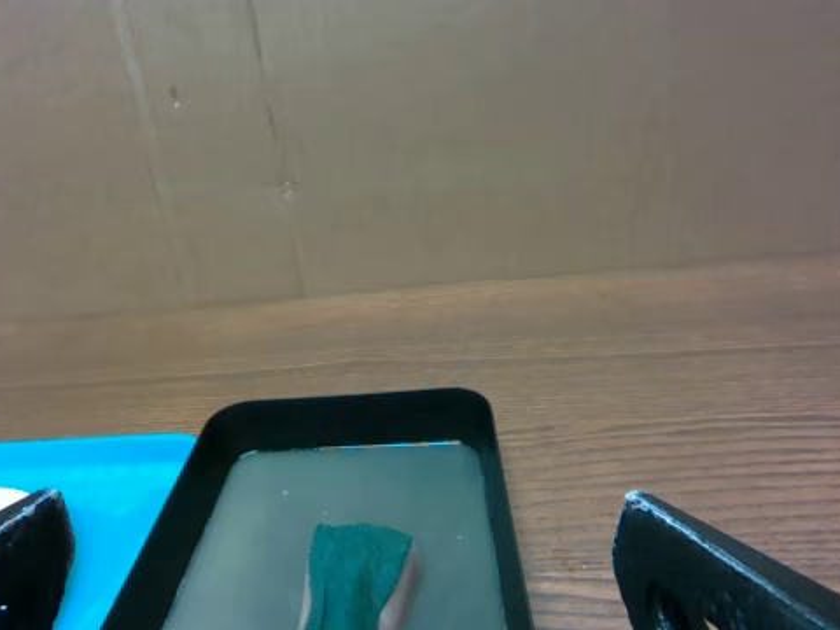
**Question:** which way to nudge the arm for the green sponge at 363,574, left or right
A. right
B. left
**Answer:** A. right

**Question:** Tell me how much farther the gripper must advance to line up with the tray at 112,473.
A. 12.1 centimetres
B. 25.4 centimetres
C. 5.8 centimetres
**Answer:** B. 25.4 centimetres

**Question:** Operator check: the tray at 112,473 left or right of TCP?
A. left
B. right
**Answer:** A. left

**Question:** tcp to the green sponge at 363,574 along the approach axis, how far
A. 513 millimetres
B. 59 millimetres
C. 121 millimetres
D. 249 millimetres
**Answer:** C. 121 millimetres

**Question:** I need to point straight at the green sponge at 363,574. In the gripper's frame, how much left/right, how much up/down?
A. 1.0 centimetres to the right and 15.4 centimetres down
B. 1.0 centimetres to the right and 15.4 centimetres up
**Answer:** A. 1.0 centimetres to the right and 15.4 centimetres down

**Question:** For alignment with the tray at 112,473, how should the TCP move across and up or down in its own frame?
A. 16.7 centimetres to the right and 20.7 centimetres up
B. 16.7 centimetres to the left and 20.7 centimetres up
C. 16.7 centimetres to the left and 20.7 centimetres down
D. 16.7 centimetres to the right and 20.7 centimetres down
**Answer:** C. 16.7 centimetres to the left and 20.7 centimetres down

